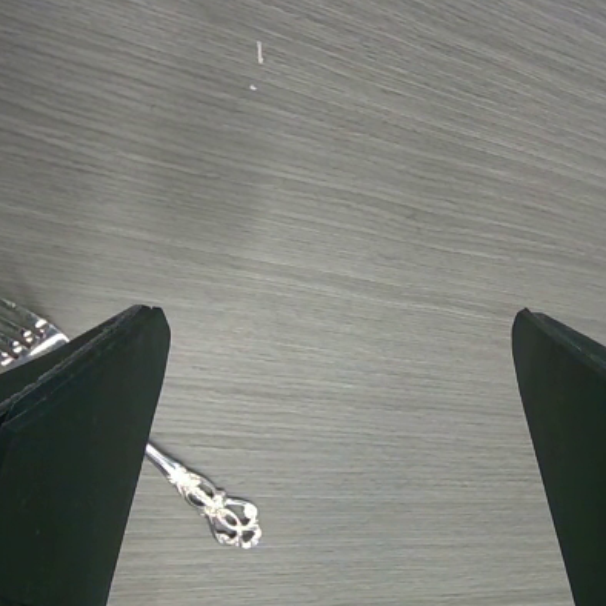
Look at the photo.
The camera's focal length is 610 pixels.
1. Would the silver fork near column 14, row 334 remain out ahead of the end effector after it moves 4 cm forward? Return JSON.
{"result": true}
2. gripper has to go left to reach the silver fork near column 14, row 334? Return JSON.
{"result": true}
